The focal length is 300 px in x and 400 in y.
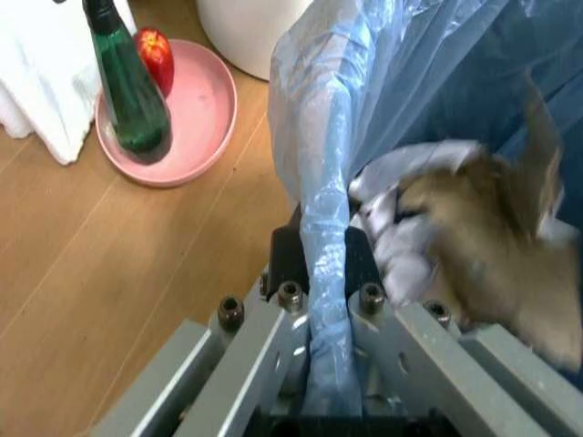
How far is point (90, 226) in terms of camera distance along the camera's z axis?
1.330 ft

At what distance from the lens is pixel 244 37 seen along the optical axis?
47.3 cm

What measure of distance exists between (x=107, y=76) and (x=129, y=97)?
0.03 metres

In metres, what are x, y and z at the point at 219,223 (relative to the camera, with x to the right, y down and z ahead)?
(-0.103, 0.004, 0.431)

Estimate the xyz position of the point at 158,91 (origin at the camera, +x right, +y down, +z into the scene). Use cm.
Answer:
(-18.1, -13.3, 40.3)

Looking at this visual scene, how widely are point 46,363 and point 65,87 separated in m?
0.26

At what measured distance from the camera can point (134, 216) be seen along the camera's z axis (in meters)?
0.42

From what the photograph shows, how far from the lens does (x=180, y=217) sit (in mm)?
426

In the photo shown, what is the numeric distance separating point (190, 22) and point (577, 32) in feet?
1.82

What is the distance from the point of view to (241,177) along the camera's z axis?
45.8cm

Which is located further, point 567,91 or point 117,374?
point 117,374

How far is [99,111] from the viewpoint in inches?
16.95

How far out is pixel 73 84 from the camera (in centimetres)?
39.6

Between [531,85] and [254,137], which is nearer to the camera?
[531,85]

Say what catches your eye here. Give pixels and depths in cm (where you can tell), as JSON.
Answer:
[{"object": "pink plate", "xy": [196, 119], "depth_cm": 47.0}, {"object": "blue bag", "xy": [321, 228]}, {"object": "apple", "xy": [157, 52], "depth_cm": 42.3}, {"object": "spray bottle", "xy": [127, 91], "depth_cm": 36.2}]

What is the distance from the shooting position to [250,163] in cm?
46.9

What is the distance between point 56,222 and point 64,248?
3.4 centimetres

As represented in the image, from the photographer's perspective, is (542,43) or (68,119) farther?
(68,119)
